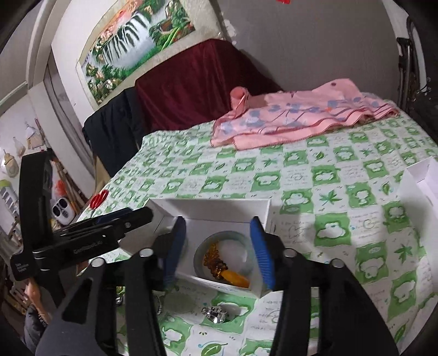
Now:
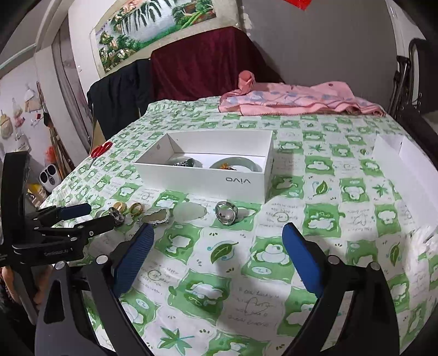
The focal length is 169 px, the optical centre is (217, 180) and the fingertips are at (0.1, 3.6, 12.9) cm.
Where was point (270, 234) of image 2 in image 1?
[261, 337]
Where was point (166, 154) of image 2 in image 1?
[153, 224]
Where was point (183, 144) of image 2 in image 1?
[170, 209]
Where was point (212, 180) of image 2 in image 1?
[200, 278]
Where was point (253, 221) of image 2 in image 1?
[243, 323]
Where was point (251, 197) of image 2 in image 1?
[243, 296]
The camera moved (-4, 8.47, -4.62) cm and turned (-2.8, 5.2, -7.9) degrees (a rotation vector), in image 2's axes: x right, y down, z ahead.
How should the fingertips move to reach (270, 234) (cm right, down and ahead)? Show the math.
In image 1: (261, 337)
Lens distortion: too large to triangulate
Depth by eye ≈ 15.0 cm
Right of the camera ≈ 5.0 cm
Down from the camera ≈ 5.2 cm
Offset = (right, down, depth) - fingertips = (5.0, 5.2, 15.0) - (0.1, 3.6, 12.9) = (4.9, 1.6, 2.1) cm
Would closing now pinch that exact spot? no
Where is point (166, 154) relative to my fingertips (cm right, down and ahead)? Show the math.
In image 1: (153, 224)
Lens distortion: too large to triangulate
Depth by eye ≈ 28.9 cm
Right of the camera ≈ -9.2 cm
Down from the camera ≈ -4.6 cm
Offset = (right, down, depth) - fingertips = (-9.2, -4.6, 28.9) - (0.1, 3.6, 12.9) = (-9.3, -8.2, 16.0) cm
Would closing now pinch that exact spot? no
